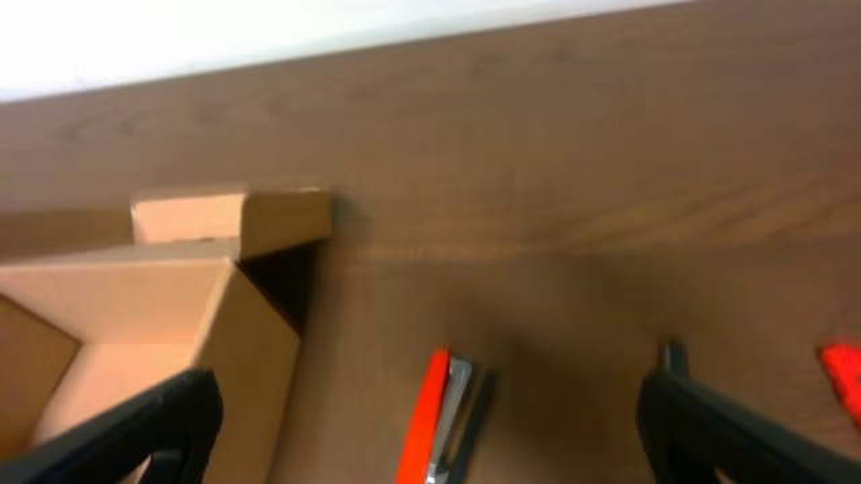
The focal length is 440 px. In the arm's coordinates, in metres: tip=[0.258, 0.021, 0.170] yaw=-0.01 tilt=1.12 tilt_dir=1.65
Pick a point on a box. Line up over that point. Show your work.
Box: at (121, 315)
Where the gripper would land: below the image
Gap right in the image ≈ -0.242 m
Gap up in the image ≈ 0.115 m
Image right, in the arm's axes = (cos(yaw), sin(yaw)) = (cos(-0.01), sin(-0.01)) = (1.000, -0.010)
Image up, in the arm's axes = (-sin(yaw), cos(yaw)) = (0.010, 1.000)
Move = gap right × image right + gap up × image up = -0.242 × (1.000, -0.010) + 0.115 × (0.010, 1.000) = (-0.241, 0.117) m
New position = tip + move = (0.258, 0.021) + (-0.241, 0.117) = (0.017, 0.138) m
Distance to move = √((-0.241)² + 0.117²) = 0.268 m
Lined up to begin with (within 0.02 m)? 0.268 ≥ 0.02, so no
